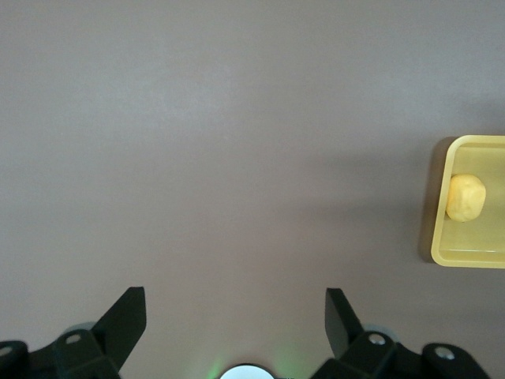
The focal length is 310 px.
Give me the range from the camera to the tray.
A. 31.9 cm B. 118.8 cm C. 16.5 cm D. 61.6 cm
D
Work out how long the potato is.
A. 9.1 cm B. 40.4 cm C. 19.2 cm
A
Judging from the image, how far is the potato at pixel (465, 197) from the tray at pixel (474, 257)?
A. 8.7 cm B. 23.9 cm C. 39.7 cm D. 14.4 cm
D
